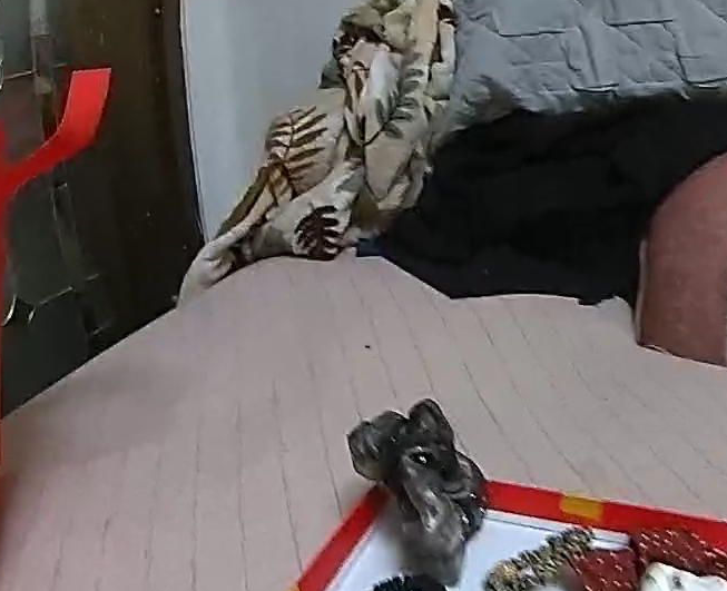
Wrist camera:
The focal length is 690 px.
Pixel (224, 143) is more remote from the camera than pixel (675, 343) by 25.2 in.
From where the picture was taken, pixel (199, 19) is about 47.6 in away.
Of pixel (248, 455) and pixel (415, 208), the more distant from the viewpoint is pixel (415, 208).
Pixel (224, 143) and pixel (675, 343) are 37.2 in apart.
From the lens, pixel (529, 470) is about 18.5 in away.
